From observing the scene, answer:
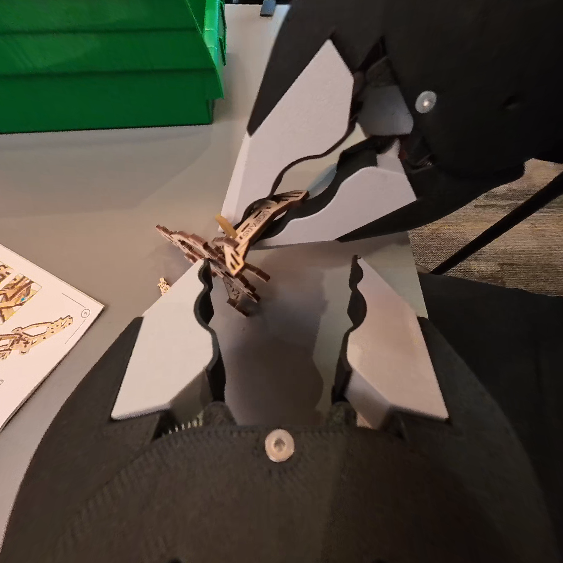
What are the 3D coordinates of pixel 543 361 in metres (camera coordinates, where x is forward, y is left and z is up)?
(0.177, -0.197, -0.060)

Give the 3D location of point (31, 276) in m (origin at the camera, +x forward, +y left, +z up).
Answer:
(0.178, 0.188, 0.004)

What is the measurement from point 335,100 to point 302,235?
5.7 cm

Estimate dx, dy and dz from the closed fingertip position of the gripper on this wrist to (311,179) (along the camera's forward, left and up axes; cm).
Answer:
(7.0, -2.8, 8.0)

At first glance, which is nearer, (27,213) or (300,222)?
(300,222)

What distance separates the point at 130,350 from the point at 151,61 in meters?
0.241

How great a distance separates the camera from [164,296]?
99 millimetres

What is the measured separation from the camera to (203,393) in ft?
0.226

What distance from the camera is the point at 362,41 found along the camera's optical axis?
0.070 metres

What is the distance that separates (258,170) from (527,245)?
4.587 ft

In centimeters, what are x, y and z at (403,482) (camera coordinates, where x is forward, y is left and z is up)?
(4.4, -2.3, -3.7)

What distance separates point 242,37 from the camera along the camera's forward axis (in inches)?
12.81

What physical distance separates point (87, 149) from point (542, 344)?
1.442 feet

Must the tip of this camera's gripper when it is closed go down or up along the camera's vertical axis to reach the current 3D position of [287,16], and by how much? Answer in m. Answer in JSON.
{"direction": "up", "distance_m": 0.064}

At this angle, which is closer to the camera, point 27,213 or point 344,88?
point 344,88

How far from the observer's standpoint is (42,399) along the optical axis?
0.477ft

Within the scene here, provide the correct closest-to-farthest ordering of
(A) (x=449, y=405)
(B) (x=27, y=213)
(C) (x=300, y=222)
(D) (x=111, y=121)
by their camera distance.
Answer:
(A) (x=449, y=405) < (C) (x=300, y=222) < (B) (x=27, y=213) < (D) (x=111, y=121)

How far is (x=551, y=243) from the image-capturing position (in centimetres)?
101.1

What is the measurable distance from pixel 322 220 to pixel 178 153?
0.195 metres

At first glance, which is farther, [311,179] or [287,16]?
[311,179]

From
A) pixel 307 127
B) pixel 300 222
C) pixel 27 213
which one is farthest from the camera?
pixel 27 213

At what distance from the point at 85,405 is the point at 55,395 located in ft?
0.430

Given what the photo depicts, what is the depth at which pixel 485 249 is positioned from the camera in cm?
99.5

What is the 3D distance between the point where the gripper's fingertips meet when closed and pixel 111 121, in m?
0.241

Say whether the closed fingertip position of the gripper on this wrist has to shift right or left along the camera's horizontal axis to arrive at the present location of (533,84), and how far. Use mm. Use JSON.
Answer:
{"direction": "right", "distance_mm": 71}

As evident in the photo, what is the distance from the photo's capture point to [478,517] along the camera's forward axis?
0.040 metres

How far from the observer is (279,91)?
0.083 metres
